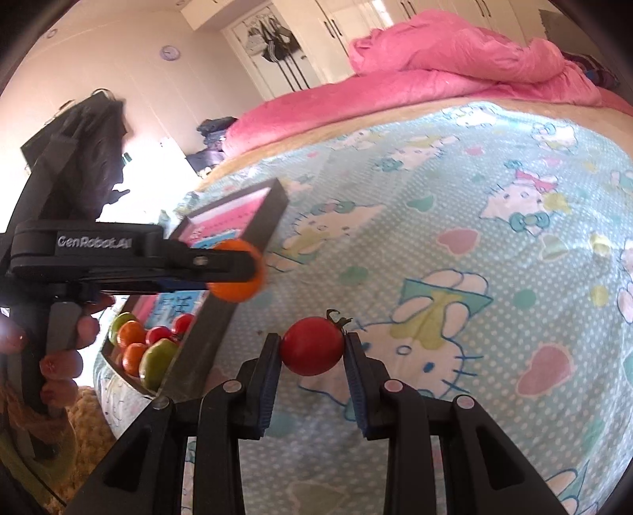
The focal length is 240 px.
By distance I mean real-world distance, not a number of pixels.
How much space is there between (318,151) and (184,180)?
1377 mm

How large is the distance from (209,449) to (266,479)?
0.320 feet

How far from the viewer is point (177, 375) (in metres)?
0.16

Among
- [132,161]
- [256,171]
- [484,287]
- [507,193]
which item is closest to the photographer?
[484,287]

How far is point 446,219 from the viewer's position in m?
0.18

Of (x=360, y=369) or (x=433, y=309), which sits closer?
(x=360, y=369)

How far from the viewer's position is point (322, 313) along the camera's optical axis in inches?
7.05

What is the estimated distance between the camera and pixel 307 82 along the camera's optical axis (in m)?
2.42

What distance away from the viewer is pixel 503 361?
97mm

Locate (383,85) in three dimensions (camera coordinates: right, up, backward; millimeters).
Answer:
(192, 530, -497)

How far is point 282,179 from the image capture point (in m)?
0.40

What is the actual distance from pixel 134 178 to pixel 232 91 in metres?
1.96

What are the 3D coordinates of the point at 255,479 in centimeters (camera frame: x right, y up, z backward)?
(-3.6, -12.4, -10.8)

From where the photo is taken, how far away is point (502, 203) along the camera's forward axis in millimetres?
163

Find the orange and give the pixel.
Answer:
(237,292)

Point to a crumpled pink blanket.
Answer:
(455, 67)

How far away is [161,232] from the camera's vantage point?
84 mm

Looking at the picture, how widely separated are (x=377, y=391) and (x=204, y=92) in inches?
113.54

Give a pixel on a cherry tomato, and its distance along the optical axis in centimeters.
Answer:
(313, 346), 10.8 centimeters

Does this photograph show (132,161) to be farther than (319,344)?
Yes

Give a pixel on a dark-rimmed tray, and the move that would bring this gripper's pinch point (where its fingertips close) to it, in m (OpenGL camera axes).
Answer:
(253, 234), offset (-0.067, 0.083, -0.129)
